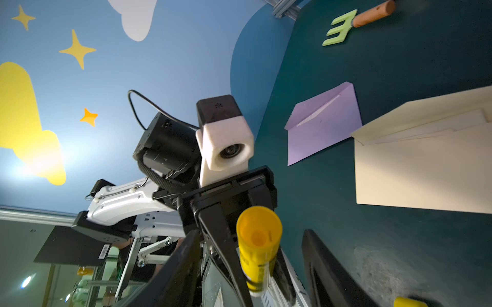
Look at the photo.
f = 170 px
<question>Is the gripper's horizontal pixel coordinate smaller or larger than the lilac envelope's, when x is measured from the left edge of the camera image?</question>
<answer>Smaller.</answer>
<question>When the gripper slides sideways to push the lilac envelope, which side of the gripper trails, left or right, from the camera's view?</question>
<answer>Left.</answer>
